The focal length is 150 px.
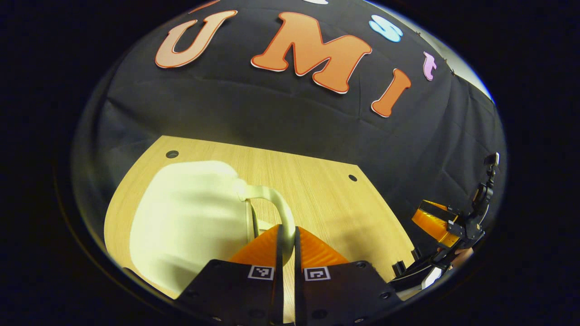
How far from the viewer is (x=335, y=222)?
1.480ft

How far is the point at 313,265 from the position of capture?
73 millimetres

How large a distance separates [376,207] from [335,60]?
2.462ft

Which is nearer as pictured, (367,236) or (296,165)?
(367,236)

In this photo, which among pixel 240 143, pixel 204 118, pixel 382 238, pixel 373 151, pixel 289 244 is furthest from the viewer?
pixel 373 151

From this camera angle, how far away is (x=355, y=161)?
0.874 m

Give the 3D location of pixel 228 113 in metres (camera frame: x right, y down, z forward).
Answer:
(-0.245, -0.238, 0.514)

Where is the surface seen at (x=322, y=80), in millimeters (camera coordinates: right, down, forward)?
(132, -380, 472)

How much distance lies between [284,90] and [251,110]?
15.8cm

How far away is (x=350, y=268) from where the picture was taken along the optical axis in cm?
6.1

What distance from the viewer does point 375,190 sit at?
2.289 feet

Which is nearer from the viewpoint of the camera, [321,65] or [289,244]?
[289,244]

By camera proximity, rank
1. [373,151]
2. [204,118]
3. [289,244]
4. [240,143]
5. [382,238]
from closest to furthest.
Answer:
[289,244] < [382,238] < [204,118] < [240,143] < [373,151]

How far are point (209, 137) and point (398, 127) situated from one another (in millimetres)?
1047

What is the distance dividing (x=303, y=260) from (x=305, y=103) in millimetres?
598

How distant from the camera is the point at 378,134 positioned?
720 mm

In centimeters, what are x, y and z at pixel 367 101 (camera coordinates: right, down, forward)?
(37.2, -34.8, 55.7)

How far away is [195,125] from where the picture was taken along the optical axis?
51.3 centimetres

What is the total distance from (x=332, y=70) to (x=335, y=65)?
0.031 metres

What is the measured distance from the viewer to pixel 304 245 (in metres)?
0.104

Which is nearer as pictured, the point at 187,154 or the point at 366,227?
the point at 366,227

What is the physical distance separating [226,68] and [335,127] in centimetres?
57.0

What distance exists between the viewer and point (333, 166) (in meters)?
0.812
